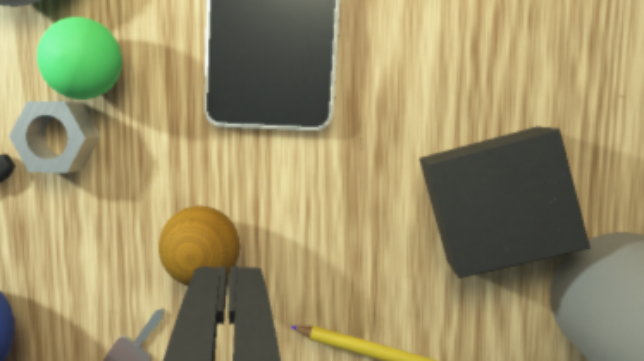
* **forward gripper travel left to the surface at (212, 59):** 7.2 inches
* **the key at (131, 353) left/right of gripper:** Left
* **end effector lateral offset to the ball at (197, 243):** 0.9 inches left
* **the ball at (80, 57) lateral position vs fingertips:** 3.2 inches left
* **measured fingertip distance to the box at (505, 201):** 6.9 inches
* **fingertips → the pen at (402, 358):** 7.9 inches
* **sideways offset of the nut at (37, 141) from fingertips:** 4.6 inches left
